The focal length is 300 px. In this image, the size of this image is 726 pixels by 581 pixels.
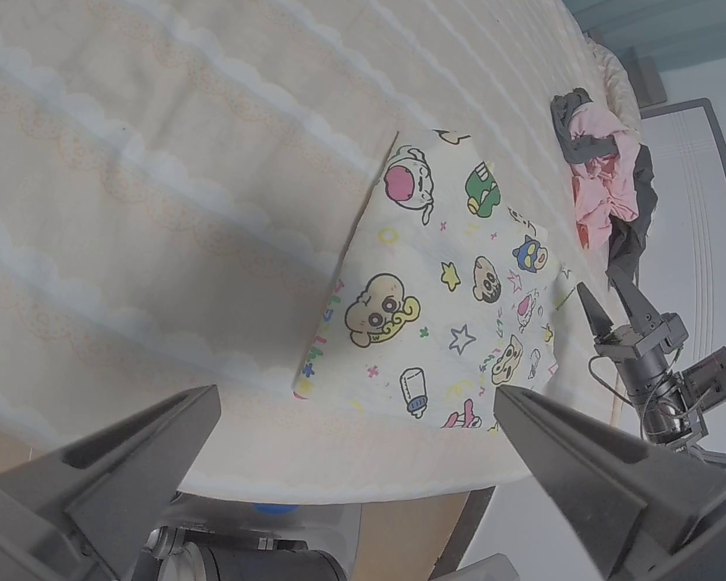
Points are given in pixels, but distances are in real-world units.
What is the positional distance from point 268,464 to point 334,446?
0.05 metres

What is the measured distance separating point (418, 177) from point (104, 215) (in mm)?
184

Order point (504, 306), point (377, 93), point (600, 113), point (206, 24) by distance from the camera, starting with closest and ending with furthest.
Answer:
point (206, 24) < point (377, 93) < point (504, 306) < point (600, 113)

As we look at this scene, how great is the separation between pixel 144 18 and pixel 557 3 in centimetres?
109.3

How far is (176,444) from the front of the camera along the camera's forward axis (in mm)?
73

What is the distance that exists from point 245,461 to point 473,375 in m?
0.17

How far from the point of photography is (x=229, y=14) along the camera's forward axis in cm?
13.3

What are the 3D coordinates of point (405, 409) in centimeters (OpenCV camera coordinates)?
(2.9, 8.3, 20.7)

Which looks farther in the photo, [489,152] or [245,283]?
[489,152]

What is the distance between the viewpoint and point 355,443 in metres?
0.21

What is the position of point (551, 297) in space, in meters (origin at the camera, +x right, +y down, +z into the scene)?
(0.239, 0.015, 0.352)

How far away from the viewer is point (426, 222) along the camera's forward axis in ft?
0.65

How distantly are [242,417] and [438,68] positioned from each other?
0.34 m

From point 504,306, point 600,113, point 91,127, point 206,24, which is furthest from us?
point 600,113

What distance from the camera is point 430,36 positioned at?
23.8cm

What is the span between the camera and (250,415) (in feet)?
0.54

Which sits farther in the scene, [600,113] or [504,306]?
[600,113]

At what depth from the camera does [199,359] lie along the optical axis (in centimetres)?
14.7

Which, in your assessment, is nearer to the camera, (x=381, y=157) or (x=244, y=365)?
(x=244, y=365)

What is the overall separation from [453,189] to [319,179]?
0.10 m

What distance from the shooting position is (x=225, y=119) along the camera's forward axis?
14.4 cm

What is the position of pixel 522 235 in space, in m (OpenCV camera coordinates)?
(0.164, -0.052, 0.285)

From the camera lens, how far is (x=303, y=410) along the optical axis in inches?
7.30
